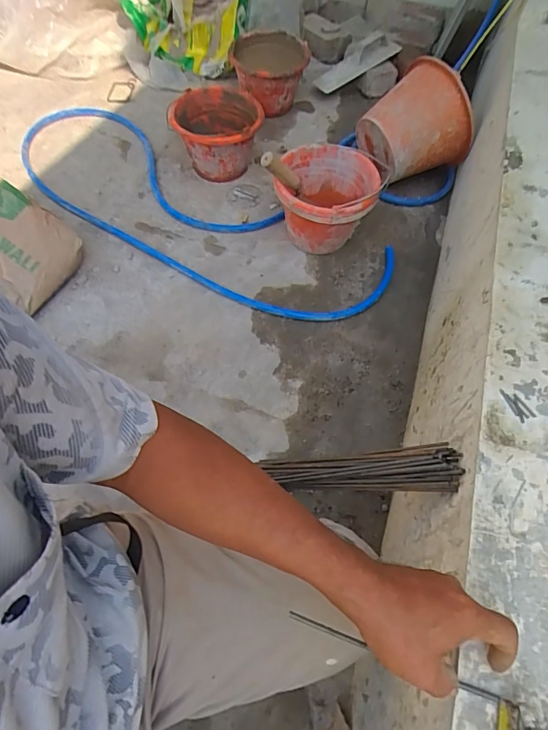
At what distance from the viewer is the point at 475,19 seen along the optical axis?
57.57 inches

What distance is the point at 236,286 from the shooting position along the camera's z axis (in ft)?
3.57

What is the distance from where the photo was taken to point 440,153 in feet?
3.69

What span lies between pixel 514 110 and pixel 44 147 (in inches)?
48.71

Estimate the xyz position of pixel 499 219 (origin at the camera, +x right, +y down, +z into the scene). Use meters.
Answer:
(0.351, -0.226, 0.678)

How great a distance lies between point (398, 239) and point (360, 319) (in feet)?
0.95

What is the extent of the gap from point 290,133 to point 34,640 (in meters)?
1.40

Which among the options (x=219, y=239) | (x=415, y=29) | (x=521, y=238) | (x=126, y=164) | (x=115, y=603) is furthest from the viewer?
(x=415, y=29)

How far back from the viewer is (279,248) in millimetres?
1121

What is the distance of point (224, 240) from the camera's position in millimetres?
1137

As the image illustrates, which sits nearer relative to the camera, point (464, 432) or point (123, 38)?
point (464, 432)

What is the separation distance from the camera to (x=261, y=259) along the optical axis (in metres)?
1.11

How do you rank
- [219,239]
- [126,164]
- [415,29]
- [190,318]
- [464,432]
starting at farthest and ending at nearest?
[415,29], [126,164], [219,239], [190,318], [464,432]

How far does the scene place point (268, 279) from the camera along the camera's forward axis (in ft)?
3.54

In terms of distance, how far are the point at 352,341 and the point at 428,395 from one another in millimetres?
246

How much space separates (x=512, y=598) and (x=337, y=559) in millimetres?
193

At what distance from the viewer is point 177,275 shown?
1080 millimetres

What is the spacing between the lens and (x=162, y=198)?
119.3 centimetres

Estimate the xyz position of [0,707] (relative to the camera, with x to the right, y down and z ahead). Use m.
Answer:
(-0.150, 0.188, 0.240)

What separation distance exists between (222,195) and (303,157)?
10.18 inches

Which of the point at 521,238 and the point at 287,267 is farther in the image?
the point at 287,267

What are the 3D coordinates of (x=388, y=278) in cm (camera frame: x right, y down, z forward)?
(27.9, -21.2, 106.6)

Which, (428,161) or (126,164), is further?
(126,164)
